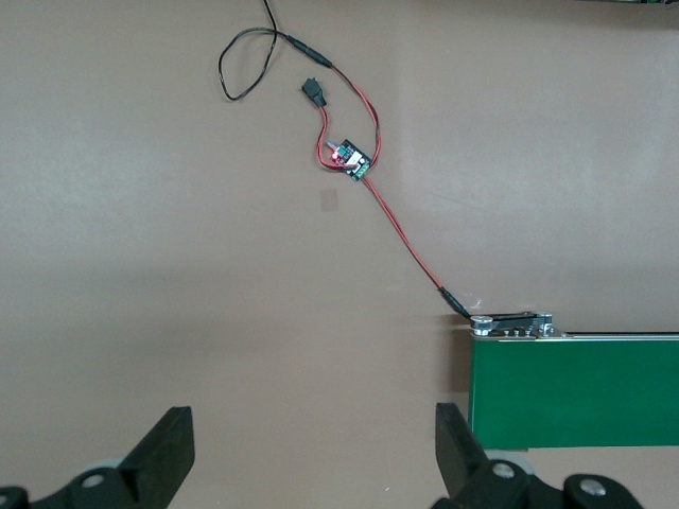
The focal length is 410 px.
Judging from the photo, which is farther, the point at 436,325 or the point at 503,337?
the point at 436,325

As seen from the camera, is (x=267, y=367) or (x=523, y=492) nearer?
(x=523, y=492)

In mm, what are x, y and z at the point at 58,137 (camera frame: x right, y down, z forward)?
(-376, -162, 540)

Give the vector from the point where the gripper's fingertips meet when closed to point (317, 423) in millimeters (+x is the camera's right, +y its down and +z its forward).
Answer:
(-26, 178, 434)

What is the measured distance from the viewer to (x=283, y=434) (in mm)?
597

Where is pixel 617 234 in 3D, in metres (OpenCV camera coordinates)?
(0.402, -0.036, 0.595)

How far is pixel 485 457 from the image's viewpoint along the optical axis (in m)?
0.117

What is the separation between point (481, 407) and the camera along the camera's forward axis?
1.768ft

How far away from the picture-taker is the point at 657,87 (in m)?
0.576

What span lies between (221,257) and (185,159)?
0.140 metres

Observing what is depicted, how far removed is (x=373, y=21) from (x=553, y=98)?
27.0 centimetres

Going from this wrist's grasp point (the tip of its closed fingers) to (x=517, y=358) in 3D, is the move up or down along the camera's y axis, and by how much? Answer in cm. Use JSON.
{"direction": "down", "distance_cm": 6.8}

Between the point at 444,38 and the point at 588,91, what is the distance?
0.217 m

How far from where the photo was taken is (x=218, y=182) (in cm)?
55.7

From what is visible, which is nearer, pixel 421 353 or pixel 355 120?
pixel 355 120

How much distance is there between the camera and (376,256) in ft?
1.900

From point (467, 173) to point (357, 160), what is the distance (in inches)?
6.17

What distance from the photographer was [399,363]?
1.957 feet

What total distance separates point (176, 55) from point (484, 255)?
49.9cm

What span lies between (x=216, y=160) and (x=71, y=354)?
1.112 ft

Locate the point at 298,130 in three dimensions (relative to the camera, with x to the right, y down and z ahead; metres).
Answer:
(-0.060, -0.174, 0.556)

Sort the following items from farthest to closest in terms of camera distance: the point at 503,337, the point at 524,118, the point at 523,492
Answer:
the point at 524,118 → the point at 503,337 → the point at 523,492

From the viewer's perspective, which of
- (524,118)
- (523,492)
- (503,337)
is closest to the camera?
(523,492)

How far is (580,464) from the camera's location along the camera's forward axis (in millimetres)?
631

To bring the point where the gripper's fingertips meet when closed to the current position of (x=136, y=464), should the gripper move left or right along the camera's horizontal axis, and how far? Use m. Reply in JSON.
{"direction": "left", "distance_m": 0.047}

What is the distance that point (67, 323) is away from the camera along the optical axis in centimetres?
56.4

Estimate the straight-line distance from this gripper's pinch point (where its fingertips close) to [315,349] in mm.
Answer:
429
